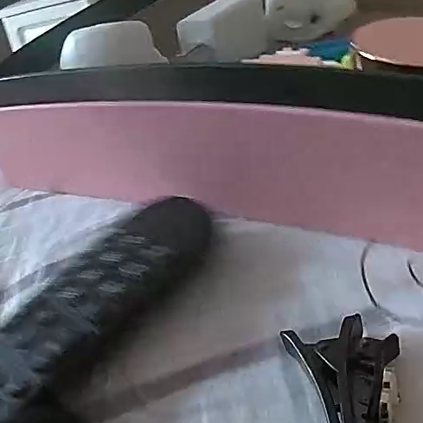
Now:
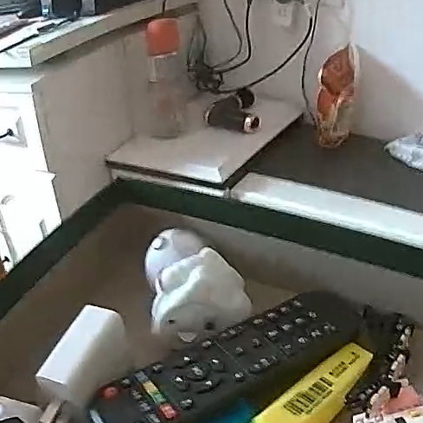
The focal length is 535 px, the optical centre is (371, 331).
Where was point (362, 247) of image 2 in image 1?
out of view
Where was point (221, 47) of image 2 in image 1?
out of view
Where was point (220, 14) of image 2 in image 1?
out of view
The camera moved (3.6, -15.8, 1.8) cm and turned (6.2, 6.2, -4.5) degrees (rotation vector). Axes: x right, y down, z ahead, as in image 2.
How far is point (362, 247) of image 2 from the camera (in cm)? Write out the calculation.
Same point in image 1: out of view, so can't triangulate
Depth by eye: about 28.6 cm
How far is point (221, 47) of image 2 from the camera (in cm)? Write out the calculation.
Same point in image 1: out of view, so can't triangulate
Depth by eye: about 111.6 cm
